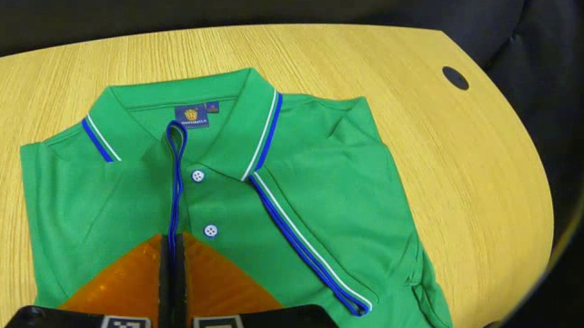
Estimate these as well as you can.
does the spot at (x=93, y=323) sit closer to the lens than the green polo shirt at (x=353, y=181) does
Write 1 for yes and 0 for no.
1
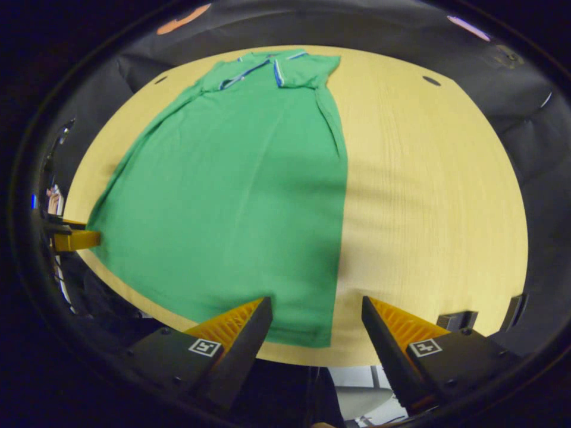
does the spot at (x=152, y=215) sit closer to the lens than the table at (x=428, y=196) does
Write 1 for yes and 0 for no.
0
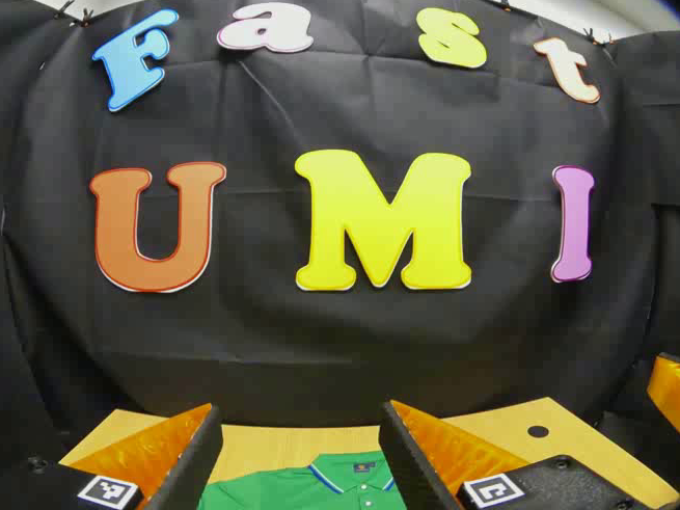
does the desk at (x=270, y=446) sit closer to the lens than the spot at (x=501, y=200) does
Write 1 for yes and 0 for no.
1
